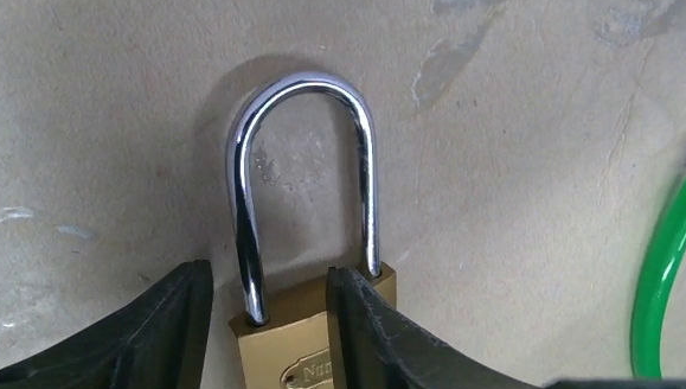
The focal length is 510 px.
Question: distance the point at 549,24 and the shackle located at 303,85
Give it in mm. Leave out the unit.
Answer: 90

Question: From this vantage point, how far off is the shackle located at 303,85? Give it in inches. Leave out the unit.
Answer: 5.4

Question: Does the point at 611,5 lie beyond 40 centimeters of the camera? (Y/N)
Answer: N.

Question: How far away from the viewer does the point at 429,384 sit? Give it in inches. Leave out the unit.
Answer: 2.6

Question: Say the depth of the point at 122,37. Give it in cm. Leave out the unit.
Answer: 11.7

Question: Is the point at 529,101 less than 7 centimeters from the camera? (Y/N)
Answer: N.

